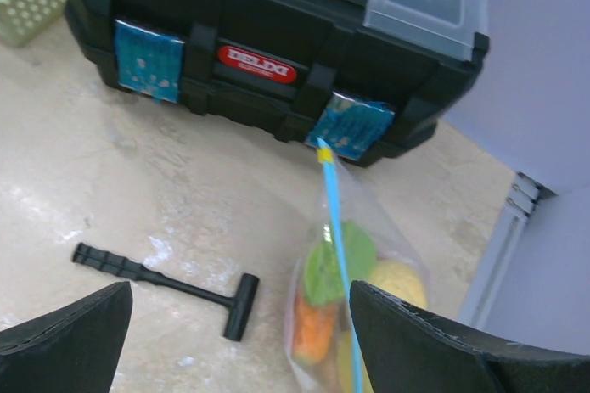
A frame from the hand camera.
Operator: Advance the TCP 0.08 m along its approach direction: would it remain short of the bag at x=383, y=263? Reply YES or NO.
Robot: YES
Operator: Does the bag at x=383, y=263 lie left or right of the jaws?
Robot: Right
